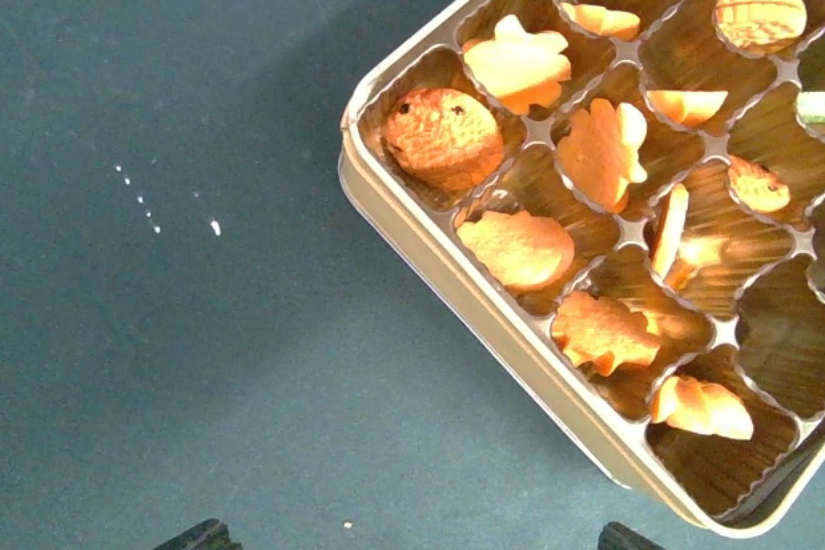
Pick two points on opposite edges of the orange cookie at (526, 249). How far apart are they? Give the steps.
True size ~ 3.3 cm
Endpoints: (487, 211), (557, 280)
Apparent size = sqrt((557 - 487)**2 + (280 - 211)**2) = 98 px
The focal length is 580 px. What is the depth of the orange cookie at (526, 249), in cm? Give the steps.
Depth = focal length * true size / apparent size = 580 * 3.3 / 98 = 19.5 cm
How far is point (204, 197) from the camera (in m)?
0.21
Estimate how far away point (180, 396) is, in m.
0.20
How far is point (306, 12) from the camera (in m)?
0.23
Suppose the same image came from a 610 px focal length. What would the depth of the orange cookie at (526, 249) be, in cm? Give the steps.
Depth = focal length * true size / apparent size = 610 * 3.3 / 98 = 20.5 cm
